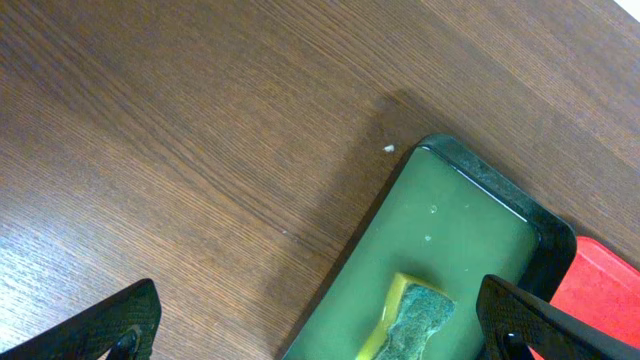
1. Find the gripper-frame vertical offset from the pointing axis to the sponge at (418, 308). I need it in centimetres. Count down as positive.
15.8
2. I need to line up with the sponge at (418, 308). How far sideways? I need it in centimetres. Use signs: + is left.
-8.8
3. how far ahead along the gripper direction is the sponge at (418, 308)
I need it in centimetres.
14.0
